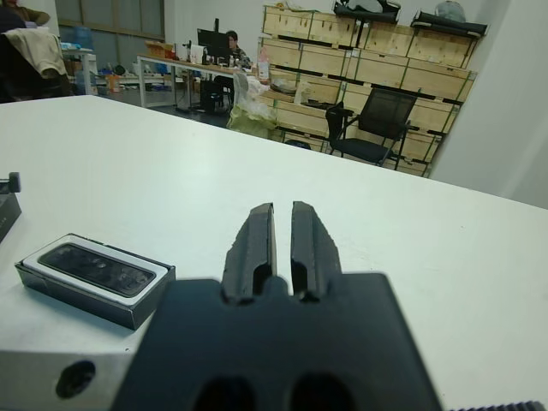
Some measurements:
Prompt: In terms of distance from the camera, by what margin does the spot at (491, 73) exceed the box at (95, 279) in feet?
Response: 6.0

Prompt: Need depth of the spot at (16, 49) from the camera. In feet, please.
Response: 4.3

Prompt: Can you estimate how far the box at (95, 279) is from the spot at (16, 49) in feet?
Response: 6.6

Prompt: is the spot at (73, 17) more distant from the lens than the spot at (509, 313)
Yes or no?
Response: Yes

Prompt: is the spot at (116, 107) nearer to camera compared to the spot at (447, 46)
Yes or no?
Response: Yes

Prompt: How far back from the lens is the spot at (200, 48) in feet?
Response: 10.6

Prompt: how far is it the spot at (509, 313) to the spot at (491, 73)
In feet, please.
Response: 8.5

